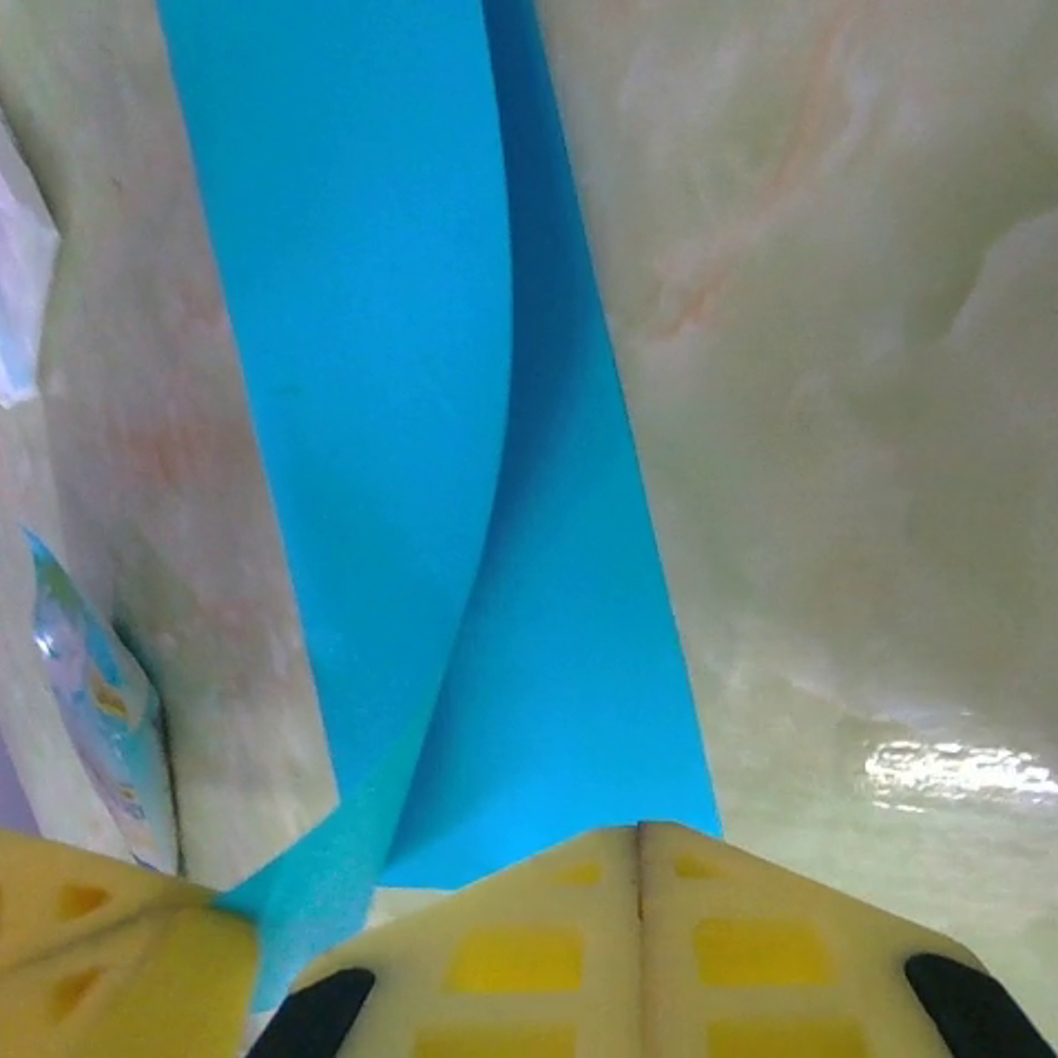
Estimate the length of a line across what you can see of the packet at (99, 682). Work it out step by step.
Actual size: about 13.9 cm
Edges: (34, 535), (178, 861)
Size in pixels = sqrt((178 - 34)^2 + (861 - 535)^2) = 356 px
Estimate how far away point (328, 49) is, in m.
0.141
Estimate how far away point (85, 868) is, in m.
0.106
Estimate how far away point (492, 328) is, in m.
0.134
